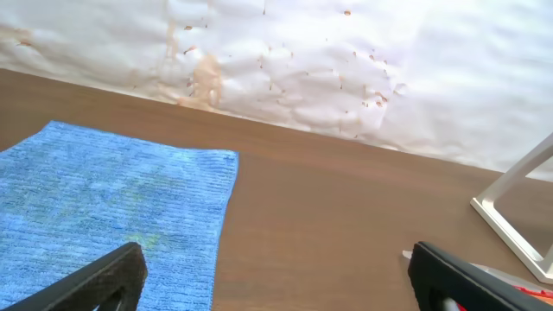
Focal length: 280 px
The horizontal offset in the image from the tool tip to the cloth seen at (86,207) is 0.215 meters left.
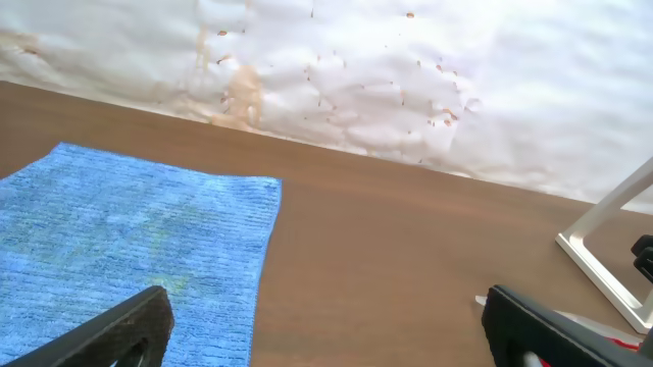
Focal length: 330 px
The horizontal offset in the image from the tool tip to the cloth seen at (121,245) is 0.200 meters left.
